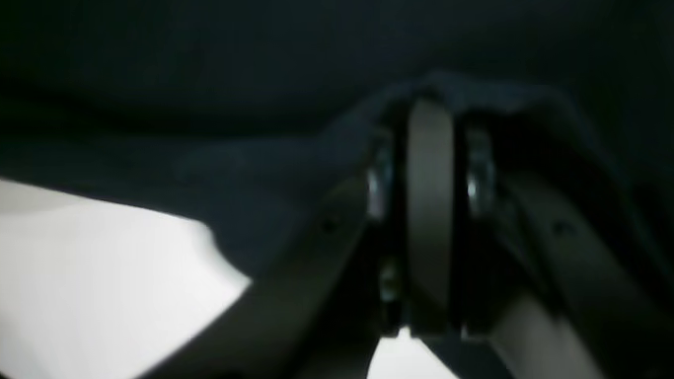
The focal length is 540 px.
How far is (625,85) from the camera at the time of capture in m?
0.15

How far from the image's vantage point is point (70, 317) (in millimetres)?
395

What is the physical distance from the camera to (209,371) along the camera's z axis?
62mm

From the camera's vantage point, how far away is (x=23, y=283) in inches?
16.91

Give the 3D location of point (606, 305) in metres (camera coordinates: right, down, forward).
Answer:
(0.034, 0.015, 0.063)

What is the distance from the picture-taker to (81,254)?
1.244ft

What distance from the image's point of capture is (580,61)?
6.07 inches

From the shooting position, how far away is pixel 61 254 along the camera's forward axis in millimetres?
393

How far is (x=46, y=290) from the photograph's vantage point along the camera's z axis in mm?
410

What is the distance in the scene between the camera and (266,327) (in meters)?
0.07
